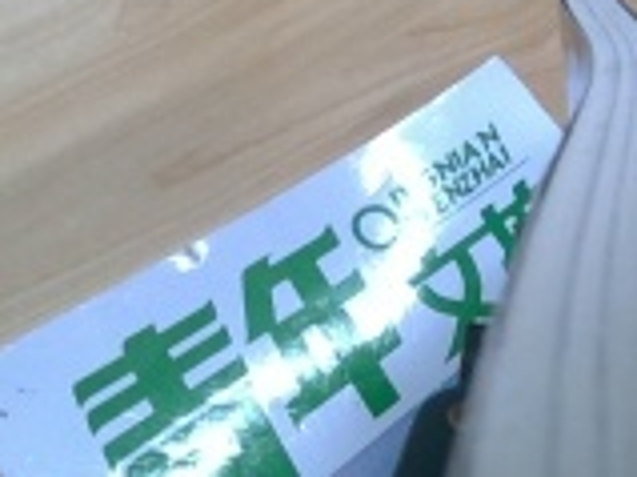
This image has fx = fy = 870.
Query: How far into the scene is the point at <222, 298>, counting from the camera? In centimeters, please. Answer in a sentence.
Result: The depth is 24.2 centimeters.
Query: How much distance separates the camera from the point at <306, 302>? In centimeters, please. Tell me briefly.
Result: 24.6 centimeters from the camera.
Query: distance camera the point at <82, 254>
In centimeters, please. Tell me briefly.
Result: Approximately 26.2 centimeters.
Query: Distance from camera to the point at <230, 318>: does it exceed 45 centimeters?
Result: no
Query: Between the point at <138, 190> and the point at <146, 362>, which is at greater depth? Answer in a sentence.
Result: The point at <138, 190>, it's more distant.
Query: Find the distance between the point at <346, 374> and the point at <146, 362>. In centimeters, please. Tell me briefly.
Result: Roughly 5.0 centimeters.
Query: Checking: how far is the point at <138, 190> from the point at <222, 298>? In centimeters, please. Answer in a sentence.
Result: It's about 5.3 centimeters.
